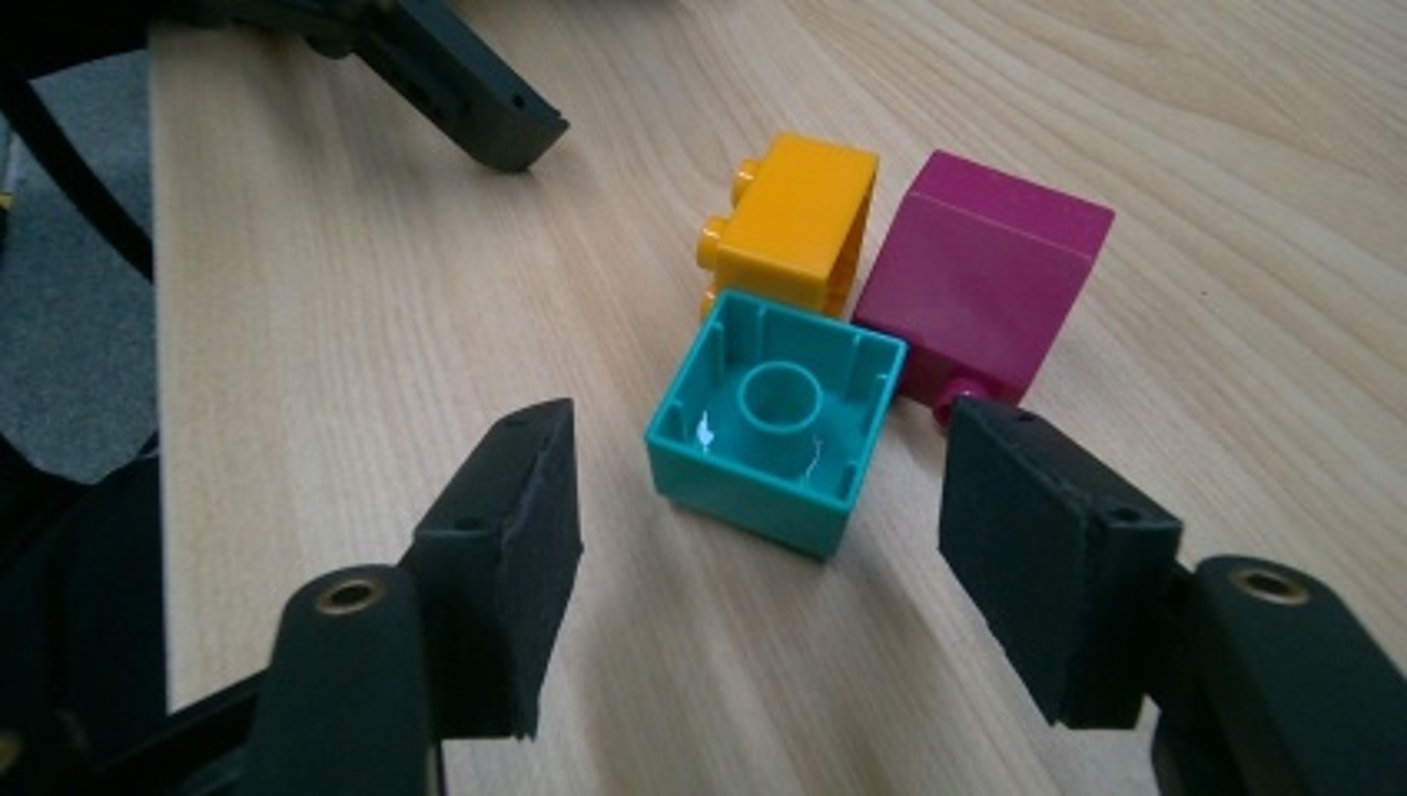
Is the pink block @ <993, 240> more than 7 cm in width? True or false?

false

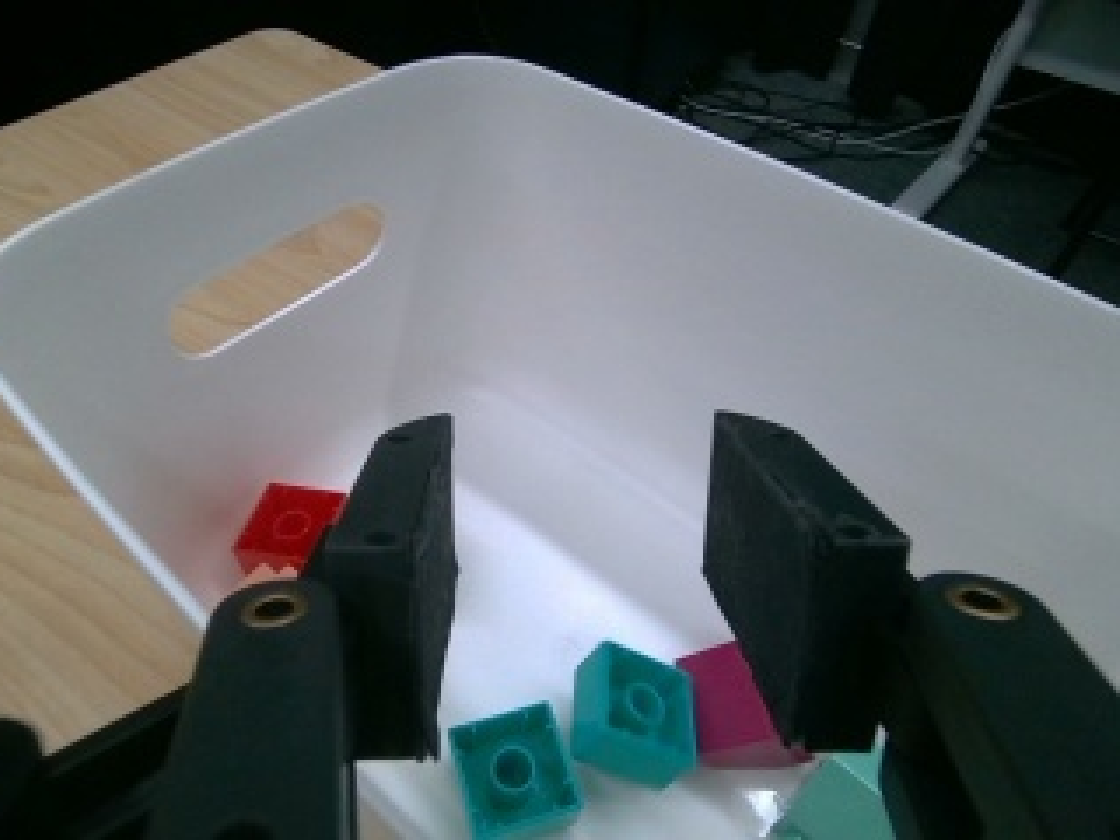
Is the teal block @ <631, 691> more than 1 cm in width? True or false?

true

